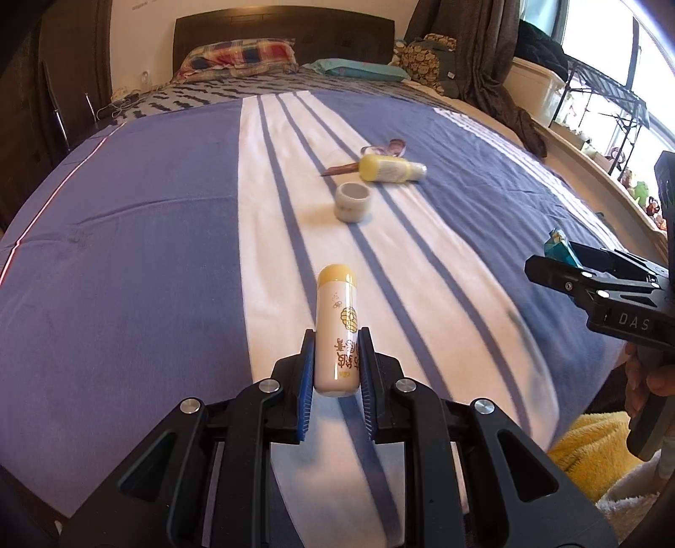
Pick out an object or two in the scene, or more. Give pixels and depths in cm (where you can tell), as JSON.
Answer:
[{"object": "striped bedspread", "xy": [127, 253], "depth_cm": 17.7}, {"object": "yellow bottle", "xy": [390, 169], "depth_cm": 26.9}, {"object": "ribbon", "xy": [386, 149]}, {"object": "white tape roll", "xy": [353, 201], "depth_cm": 21.8}, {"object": "yellow towel", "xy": [591, 455]}, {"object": "yellow cap", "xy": [337, 274], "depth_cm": 13.0}]

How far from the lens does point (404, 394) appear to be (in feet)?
0.239

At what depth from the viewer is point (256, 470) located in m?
0.044

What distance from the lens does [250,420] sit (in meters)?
0.062

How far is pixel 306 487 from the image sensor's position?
0.312ft

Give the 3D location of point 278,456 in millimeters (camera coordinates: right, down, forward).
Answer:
(-30, 93, 104)

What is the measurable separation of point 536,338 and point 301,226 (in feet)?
0.733

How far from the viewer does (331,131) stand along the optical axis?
401mm

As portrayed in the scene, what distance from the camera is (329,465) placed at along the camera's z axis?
0.104 meters

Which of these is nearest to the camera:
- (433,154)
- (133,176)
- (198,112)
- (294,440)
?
(294,440)

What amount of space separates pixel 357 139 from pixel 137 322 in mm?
391

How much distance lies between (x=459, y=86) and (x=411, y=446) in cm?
170.1

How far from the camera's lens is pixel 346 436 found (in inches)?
4.54

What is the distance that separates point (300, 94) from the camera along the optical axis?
0.623m

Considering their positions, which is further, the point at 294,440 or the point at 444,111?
the point at 444,111

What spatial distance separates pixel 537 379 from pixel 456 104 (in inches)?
55.10

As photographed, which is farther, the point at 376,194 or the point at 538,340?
the point at 376,194

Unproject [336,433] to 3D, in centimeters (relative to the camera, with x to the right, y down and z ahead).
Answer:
(-0.1, 8.4, 11.6)
